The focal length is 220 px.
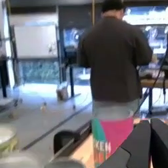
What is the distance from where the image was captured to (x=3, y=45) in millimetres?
4428

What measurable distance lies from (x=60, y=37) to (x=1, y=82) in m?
1.670

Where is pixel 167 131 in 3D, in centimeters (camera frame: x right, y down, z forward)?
(3.4, 1.9, 8.3)

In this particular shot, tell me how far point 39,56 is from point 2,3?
1.382 meters

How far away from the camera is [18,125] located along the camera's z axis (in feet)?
11.174

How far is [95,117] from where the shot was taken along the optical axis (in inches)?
12.31

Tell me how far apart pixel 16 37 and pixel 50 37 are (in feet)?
2.669

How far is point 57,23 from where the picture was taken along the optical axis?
203.16 inches

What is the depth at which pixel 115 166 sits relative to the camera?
0.194 feet

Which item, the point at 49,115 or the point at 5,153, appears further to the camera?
the point at 49,115

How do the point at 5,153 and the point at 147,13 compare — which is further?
the point at 147,13

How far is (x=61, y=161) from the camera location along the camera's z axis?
296mm

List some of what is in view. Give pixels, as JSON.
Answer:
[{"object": "person", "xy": [112, 59]}]

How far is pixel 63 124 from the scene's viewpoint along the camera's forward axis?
10.832ft

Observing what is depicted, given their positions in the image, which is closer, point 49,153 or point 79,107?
point 49,153

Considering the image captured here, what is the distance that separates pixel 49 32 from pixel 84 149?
4774mm

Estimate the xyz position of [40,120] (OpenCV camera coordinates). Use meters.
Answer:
(-0.657, 0.569, 3.548)

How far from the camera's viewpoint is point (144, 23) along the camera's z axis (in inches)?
178.65
